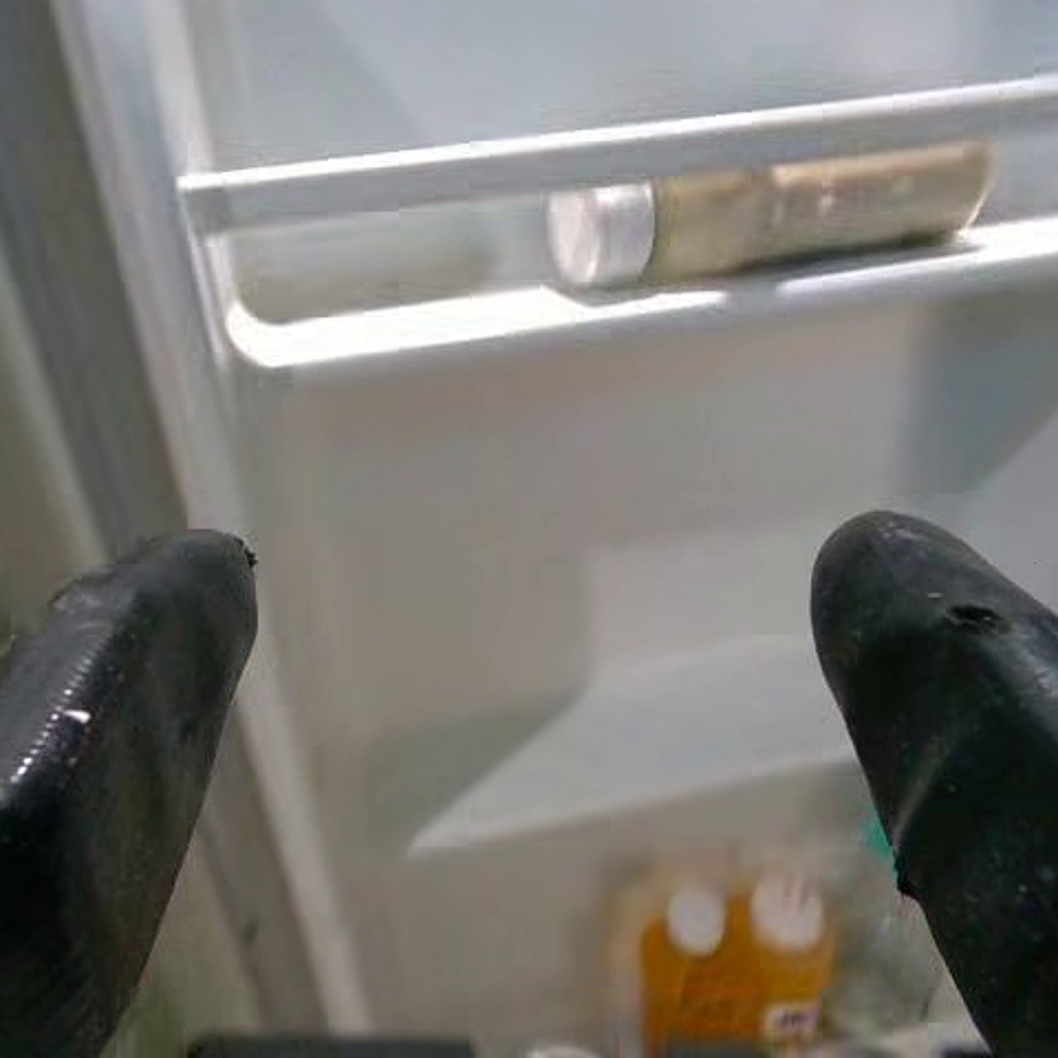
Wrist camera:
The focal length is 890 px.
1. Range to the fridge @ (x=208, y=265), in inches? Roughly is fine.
9 in
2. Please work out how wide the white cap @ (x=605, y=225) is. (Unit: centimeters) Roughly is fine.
3 cm
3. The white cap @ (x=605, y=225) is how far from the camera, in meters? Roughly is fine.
0.24 m
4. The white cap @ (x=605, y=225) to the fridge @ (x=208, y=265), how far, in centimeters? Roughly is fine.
11 cm
